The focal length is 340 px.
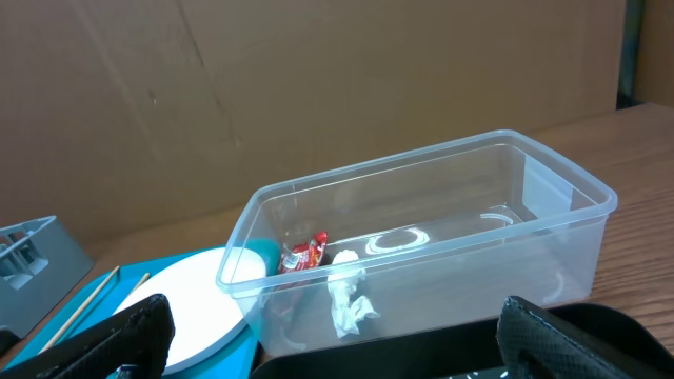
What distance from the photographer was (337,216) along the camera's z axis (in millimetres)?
450

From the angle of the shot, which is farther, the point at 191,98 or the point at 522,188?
the point at 191,98

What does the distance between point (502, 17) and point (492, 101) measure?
0.132 metres

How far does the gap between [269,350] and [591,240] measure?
286mm

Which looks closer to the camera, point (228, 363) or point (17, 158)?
point (228, 363)

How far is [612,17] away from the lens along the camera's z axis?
0.541 meters

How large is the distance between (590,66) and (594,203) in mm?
438

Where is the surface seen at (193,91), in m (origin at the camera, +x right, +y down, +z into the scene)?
(-0.231, -0.159, 0.558)

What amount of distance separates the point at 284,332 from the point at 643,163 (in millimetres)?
497

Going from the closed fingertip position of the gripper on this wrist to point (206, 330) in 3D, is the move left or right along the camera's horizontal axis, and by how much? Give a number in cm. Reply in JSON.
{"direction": "left", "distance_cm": 13.4}

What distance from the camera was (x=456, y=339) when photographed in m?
0.248

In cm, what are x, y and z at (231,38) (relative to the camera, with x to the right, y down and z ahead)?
(-15.9, -23.2, 52.7)

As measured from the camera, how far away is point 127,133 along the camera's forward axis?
0.583 m

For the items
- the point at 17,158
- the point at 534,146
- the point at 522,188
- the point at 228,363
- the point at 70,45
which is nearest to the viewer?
the point at 228,363

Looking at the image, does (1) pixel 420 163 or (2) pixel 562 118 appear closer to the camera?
(1) pixel 420 163

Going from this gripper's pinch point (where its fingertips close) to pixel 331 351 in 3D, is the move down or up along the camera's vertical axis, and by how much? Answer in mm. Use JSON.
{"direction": "down", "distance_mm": 88}

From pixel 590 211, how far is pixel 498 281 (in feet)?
0.276

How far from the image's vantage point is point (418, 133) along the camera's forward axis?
608mm

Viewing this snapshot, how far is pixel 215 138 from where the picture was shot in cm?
59.5

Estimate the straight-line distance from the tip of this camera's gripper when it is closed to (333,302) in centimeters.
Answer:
19.6

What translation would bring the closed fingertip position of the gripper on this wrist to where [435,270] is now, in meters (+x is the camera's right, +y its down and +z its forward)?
(0.079, 0.029, 0.169)

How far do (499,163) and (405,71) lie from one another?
0.238 m

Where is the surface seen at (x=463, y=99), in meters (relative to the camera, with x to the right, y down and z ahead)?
(0.224, -0.153, 0.586)

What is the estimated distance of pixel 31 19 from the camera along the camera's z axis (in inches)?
19.79

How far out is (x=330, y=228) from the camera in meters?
0.456

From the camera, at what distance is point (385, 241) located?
43.4cm

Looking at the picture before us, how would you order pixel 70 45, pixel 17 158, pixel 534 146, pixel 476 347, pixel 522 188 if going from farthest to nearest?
pixel 17 158, pixel 70 45, pixel 522 188, pixel 534 146, pixel 476 347
